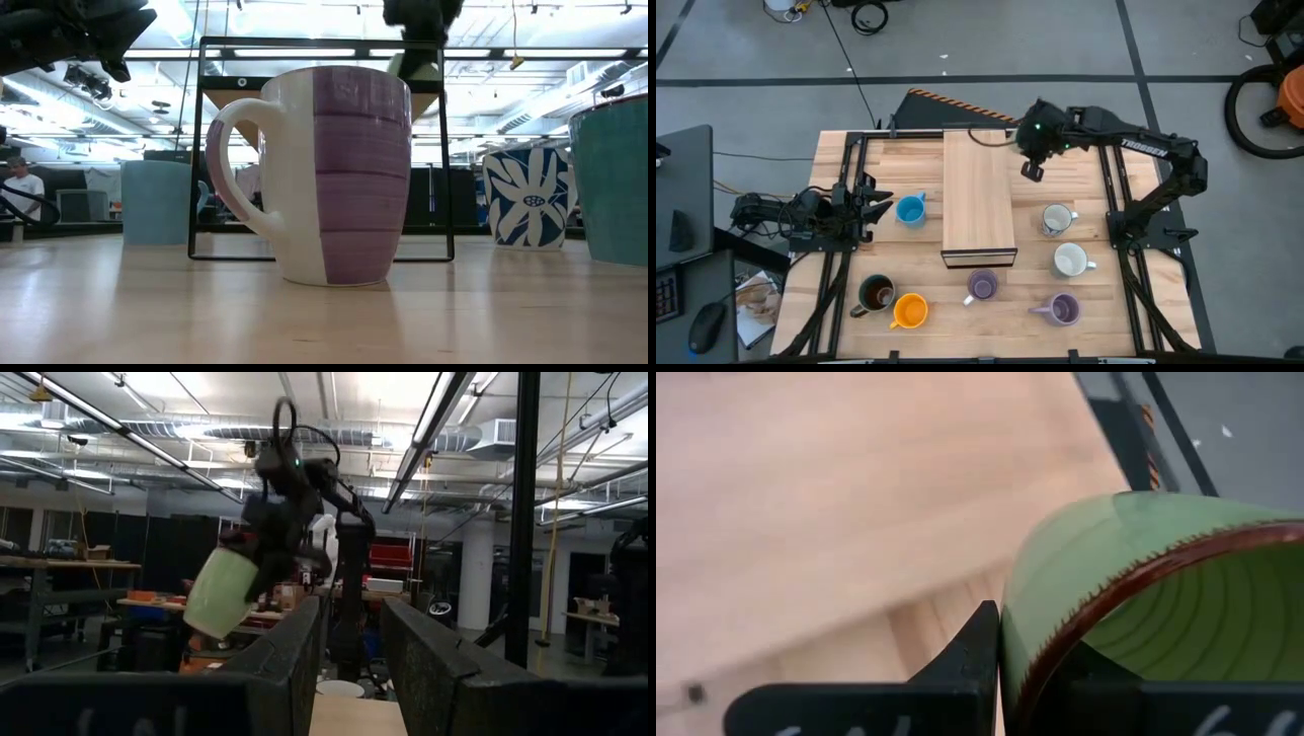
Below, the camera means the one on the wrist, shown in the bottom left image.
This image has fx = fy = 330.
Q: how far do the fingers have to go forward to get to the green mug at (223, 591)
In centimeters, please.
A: Approx. 30.8 cm.
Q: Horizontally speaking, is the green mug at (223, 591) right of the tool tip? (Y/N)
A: N.
